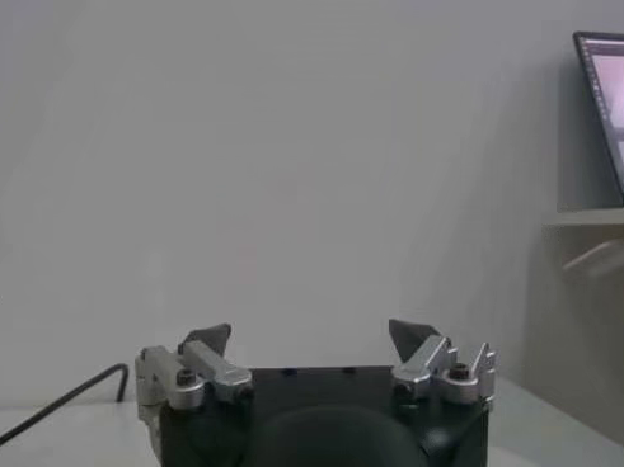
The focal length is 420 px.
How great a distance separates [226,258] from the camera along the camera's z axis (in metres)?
0.53

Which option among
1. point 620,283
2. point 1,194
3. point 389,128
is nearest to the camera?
point 1,194

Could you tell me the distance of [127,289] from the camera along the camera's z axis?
1.644 feet

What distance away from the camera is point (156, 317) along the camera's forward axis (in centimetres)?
50.9

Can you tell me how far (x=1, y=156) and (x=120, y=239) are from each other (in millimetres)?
157

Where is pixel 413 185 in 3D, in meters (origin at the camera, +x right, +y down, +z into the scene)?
(0.137, -0.064, 0.573)

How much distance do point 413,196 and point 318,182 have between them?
0.13 metres

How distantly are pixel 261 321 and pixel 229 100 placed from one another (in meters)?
0.28

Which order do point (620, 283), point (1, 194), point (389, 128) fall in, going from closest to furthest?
point (1, 194) < point (389, 128) < point (620, 283)

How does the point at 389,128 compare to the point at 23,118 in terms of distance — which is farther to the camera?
the point at 389,128

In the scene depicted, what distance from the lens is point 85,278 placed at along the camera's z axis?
1.612 feet

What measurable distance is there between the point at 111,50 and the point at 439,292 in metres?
0.52

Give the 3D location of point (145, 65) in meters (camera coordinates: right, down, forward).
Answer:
(-0.199, -0.200, 0.497)

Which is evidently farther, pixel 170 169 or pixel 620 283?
pixel 620 283

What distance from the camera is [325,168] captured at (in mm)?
548

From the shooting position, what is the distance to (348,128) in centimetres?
55.3

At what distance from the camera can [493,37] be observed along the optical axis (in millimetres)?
595

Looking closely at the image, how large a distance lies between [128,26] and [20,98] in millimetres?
148

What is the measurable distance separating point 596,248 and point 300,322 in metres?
0.38

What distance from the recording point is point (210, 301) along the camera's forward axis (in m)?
0.52

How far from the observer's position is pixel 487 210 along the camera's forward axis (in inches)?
23.46

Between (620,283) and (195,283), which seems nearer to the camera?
(195,283)

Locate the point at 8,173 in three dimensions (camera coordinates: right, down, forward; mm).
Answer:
(-346, -69, 469)
